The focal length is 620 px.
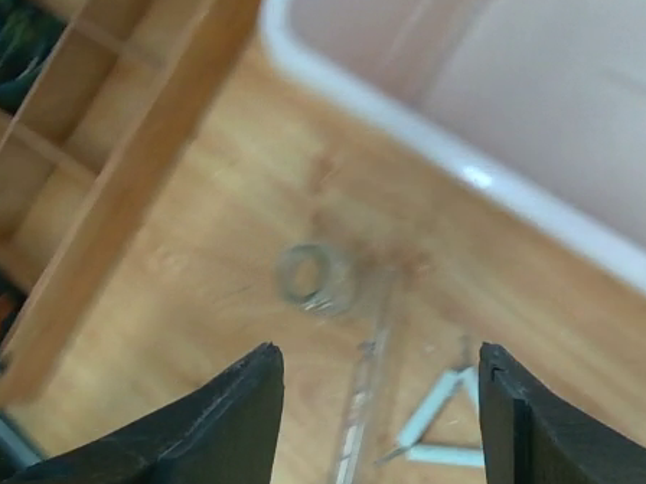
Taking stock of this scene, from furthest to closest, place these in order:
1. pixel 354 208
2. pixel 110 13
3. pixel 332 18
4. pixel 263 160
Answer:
pixel 110 13 > pixel 263 160 > pixel 354 208 > pixel 332 18

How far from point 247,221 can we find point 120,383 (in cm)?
14.7

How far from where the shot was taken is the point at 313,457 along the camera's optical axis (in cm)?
39.9

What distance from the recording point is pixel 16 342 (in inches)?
17.13

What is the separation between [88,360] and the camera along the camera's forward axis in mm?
468

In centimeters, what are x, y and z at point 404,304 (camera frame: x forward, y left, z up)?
(39.4, -5.3, -4.0)

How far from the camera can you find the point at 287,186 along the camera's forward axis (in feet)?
1.43

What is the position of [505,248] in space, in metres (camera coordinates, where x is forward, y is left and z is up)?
(0.377, -0.114, -0.004)

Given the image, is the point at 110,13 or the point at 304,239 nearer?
the point at 304,239

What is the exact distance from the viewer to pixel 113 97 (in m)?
0.49

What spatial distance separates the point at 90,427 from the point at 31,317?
0.293 feet

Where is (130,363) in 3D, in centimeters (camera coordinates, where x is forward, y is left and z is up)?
(45.6, 13.4, -8.7)

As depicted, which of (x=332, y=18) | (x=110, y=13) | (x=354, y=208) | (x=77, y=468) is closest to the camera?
(x=77, y=468)

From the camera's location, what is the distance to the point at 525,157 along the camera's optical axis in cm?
37.9

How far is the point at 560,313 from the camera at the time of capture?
360mm

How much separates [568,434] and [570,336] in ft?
0.97

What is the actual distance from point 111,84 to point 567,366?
0.39 meters

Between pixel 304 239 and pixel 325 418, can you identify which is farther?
pixel 304 239

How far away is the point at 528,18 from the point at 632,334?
0.694 ft

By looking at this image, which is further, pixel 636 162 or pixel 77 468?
pixel 636 162

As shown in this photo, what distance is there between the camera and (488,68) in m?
0.40

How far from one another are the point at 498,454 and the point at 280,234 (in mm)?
330

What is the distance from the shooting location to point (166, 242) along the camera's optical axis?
1.513ft
